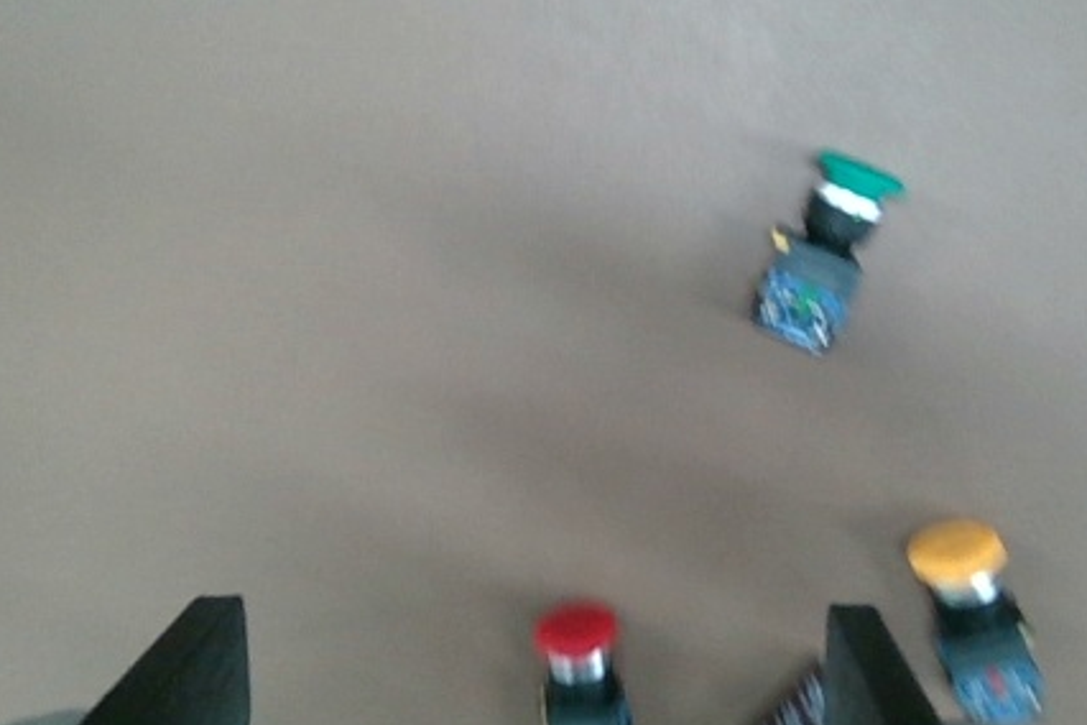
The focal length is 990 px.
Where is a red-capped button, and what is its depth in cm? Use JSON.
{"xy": [572, 629], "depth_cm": 44.2}
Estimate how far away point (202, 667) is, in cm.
13.4
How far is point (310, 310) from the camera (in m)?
0.459
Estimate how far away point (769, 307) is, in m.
0.408
